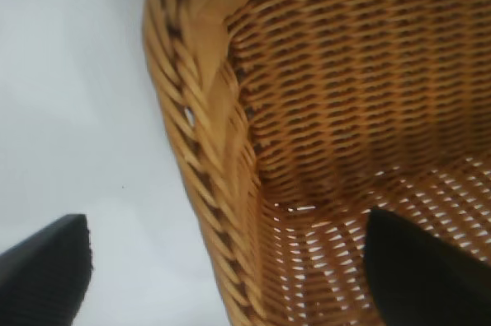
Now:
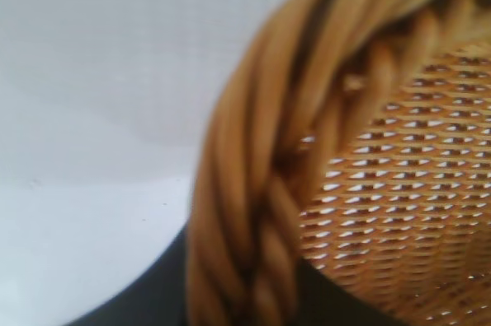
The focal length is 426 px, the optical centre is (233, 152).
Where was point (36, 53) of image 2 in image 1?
out of view
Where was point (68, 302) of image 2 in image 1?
[74, 93]
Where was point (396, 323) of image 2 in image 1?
on the gripper
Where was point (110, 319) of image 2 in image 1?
on the gripper
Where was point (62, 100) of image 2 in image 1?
out of view
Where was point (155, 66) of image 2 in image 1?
out of view
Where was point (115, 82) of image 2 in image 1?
out of view
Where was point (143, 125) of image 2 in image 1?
out of view
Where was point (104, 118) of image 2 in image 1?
out of view
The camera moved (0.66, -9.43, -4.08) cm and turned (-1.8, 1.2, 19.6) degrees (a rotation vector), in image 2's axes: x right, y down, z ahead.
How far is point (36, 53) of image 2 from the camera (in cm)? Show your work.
Same point in image 1: out of view, so can't triangulate
Depth: about 20.3 cm
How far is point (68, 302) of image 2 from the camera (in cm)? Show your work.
Same point in image 1: (74, 93)
Lens distortion: small
Corrected for the turn = (74, 93) rotated by (1.8, -1.2, -19.6) degrees = (50, 138)
Parallax in y = 138 - 302 = -164 px
Pixels from centre = 138 - 152 = -14 px
Depth = (focal length * move down - pixels from centre * move ahead) / parallax = (426 * (-9.43) - (-14) * (-4.08)) / (-164) = (-4017.18 - 57.12) / (-164) = -4074.3 / (-164) = 24.8 cm
